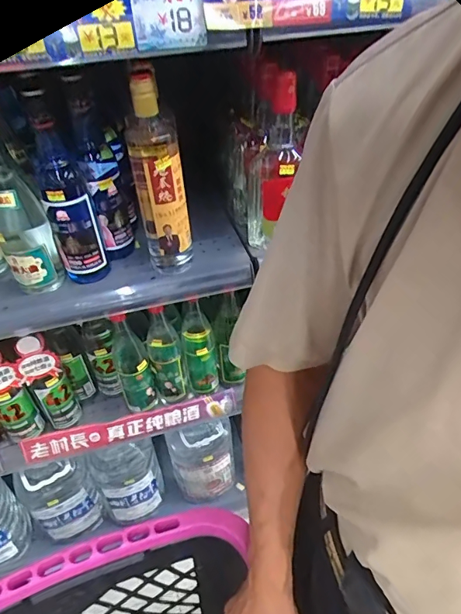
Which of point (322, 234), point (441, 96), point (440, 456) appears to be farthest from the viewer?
point (322, 234)

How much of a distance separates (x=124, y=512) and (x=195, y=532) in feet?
1.944

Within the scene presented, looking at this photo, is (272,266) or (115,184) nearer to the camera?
(272,266)

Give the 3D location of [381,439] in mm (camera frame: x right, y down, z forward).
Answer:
(87, 77, 256)

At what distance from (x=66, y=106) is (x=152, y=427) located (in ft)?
1.944

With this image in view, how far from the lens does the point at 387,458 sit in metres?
0.256

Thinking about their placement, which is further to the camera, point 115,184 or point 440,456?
point 115,184

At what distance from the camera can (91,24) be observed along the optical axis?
1.378 feet

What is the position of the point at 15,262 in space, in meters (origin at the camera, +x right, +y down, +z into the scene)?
(-0.294, -0.061, 0.608)

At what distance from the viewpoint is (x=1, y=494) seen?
1015mm

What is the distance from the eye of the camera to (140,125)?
0.544 m

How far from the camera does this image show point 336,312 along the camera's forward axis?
30.5 cm

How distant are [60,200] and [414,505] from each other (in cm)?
52.2

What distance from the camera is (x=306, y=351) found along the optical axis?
0.339m

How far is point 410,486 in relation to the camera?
249 millimetres

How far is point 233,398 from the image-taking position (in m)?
0.907

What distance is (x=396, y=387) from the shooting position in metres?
0.236

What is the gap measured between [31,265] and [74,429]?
380mm

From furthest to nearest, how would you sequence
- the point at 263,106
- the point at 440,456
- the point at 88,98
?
the point at 263,106
the point at 88,98
the point at 440,456

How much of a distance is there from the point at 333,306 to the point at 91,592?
1.511 feet

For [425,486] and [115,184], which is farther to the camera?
[115,184]

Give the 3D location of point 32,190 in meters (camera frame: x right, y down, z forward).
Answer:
(-0.252, -0.149, 0.566)

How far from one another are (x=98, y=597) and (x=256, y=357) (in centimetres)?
39.7
